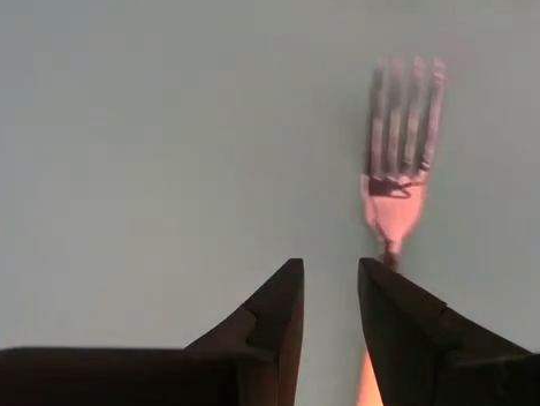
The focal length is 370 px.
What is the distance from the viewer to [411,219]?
0.14 meters

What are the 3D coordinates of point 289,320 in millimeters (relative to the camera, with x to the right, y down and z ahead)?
(4, 22, 68)

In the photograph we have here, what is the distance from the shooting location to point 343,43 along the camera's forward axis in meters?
0.15

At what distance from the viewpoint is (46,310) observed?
0.18 m

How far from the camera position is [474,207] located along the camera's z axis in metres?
0.14

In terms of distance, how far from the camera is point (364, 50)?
0.14 meters

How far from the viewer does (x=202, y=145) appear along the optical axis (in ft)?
0.53

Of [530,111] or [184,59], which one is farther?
[184,59]

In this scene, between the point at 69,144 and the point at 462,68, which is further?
the point at 69,144

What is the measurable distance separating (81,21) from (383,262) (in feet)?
0.55

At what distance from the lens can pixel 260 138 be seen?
0.509 feet

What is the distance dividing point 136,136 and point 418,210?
0.12m

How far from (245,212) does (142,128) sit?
0.192 feet

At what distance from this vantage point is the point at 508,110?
0.443ft

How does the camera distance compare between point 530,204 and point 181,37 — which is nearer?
point 530,204

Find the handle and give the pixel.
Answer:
(366, 383)

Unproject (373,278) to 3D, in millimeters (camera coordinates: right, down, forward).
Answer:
(25, 18, 88)

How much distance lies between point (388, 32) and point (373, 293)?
0.11 meters
